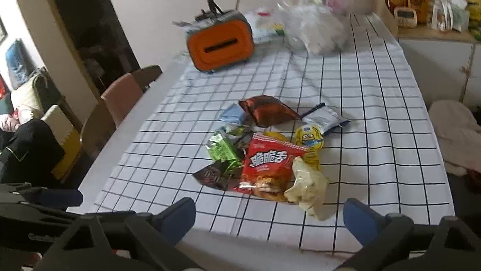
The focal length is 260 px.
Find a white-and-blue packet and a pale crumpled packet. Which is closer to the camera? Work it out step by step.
White-and-blue packet: pixel (324, 117), depth ≈ 48.7 cm
Pale crumpled packet: pixel (307, 185), depth ≈ 34.3 cm
Comparison: 34.3 < 48.7
Closer: pale crumpled packet
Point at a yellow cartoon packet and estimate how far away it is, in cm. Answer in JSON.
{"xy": [309, 140], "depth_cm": 46.5}
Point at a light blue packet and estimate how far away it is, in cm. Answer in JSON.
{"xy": [231, 112], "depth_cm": 56.8}
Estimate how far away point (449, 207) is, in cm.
31.2
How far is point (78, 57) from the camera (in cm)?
173.4
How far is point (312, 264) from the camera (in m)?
0.236
